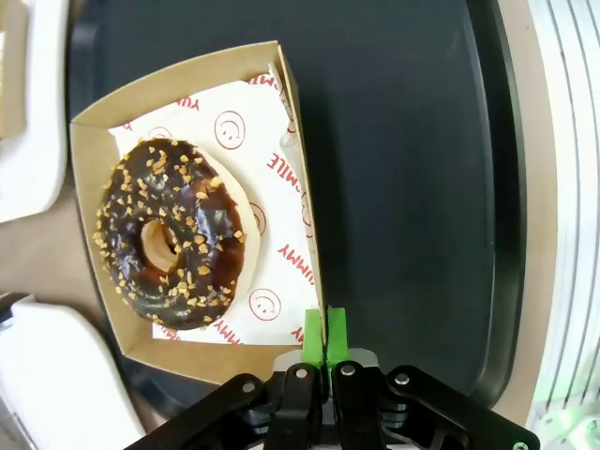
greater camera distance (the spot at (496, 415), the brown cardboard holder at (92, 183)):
the brown cardboard holder at (92, 183)
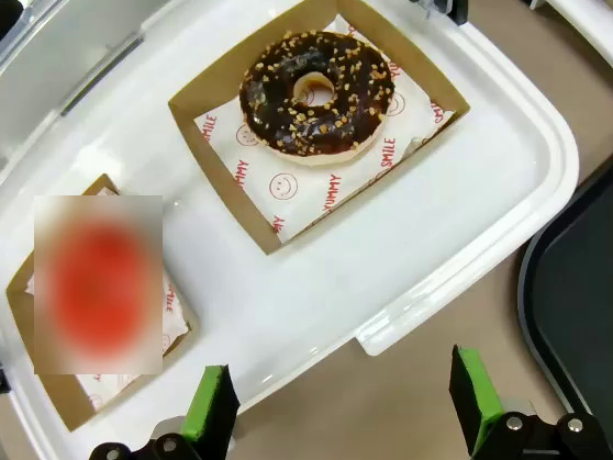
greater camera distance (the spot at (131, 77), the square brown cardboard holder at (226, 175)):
the spot at (131, 77)
